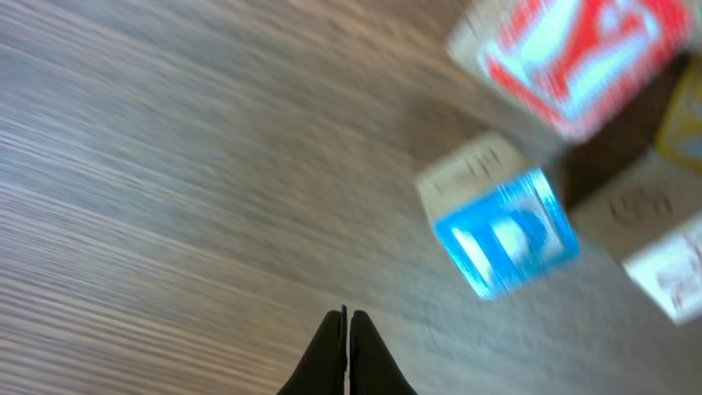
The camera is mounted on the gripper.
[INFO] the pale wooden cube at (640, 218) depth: 98mm.
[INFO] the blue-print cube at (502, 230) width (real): 29mm.
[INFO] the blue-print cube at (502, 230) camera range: 90mm.
